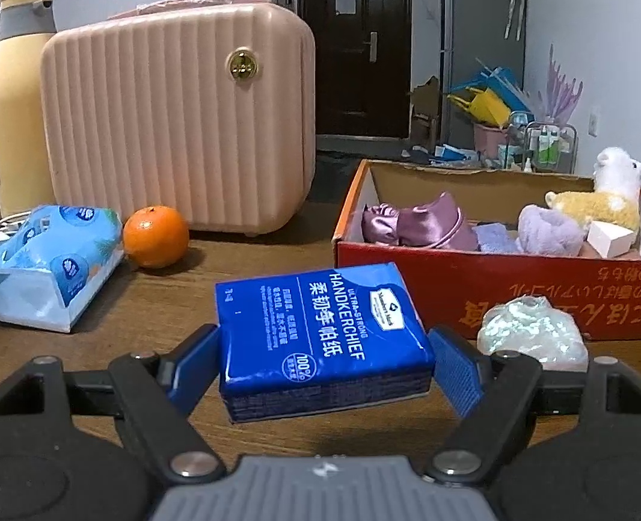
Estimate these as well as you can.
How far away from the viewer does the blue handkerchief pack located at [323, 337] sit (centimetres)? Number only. 14.2
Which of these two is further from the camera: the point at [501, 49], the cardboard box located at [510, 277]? point at [501, 49]
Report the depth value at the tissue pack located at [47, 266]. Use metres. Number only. 0.288
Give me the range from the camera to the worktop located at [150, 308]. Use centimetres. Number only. 34.6
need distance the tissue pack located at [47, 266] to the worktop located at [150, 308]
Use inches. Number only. 3.6
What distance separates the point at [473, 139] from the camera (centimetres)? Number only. 272.8
